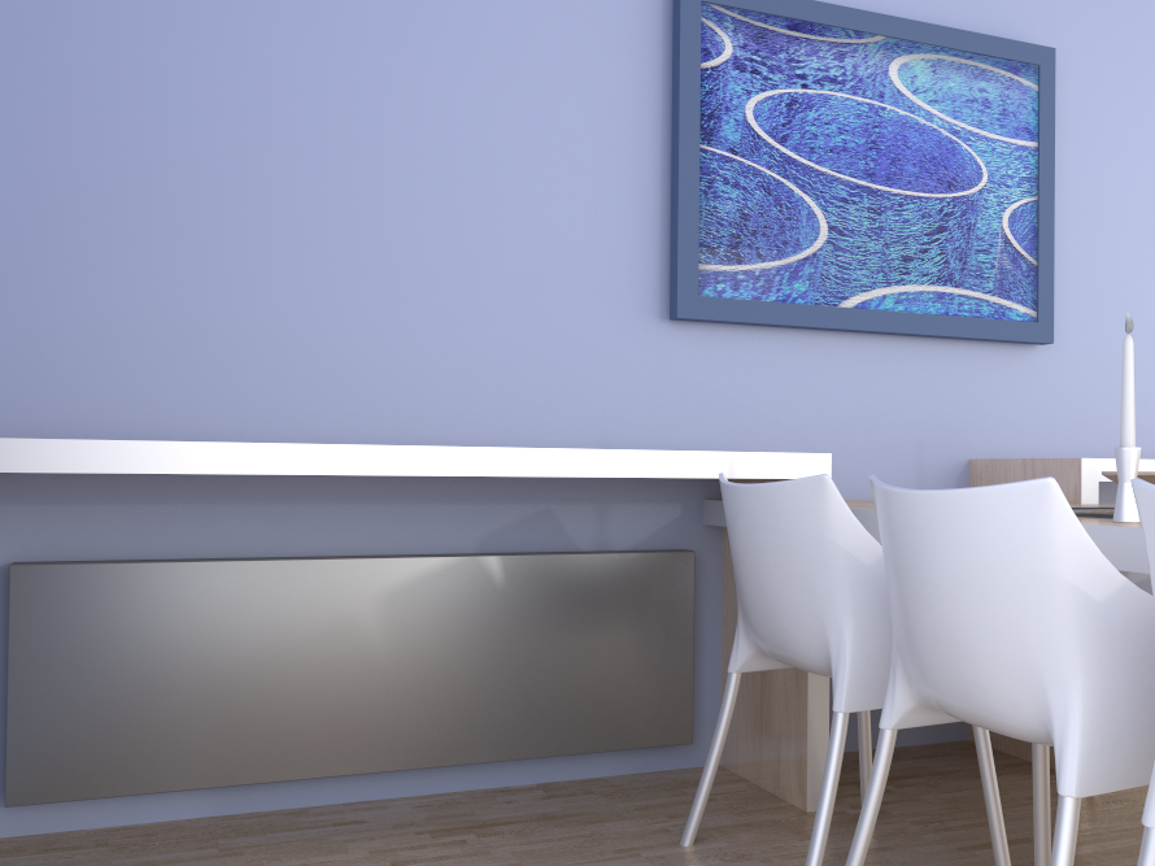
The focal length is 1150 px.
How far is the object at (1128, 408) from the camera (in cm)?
190.3
